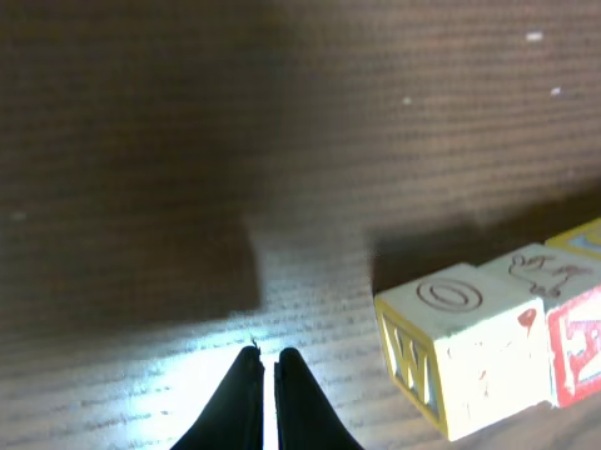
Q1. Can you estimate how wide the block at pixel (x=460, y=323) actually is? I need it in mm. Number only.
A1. 45

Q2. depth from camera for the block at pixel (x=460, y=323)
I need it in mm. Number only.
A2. 98

